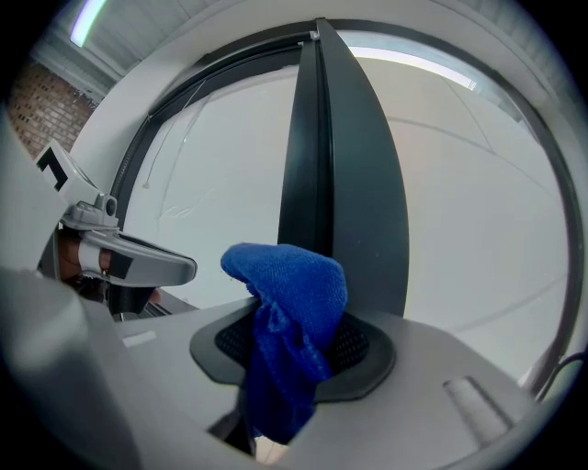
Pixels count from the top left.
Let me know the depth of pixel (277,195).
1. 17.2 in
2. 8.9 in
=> 2.
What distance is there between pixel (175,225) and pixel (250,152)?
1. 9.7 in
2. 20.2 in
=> 1.
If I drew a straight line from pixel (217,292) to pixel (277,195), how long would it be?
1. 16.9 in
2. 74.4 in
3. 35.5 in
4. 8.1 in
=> 4.
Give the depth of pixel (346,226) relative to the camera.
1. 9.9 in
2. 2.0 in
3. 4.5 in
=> 3.
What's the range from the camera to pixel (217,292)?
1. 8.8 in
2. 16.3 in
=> 1.
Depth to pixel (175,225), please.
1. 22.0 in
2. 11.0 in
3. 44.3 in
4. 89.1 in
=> 2.
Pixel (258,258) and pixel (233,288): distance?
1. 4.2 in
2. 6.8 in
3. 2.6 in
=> 2.
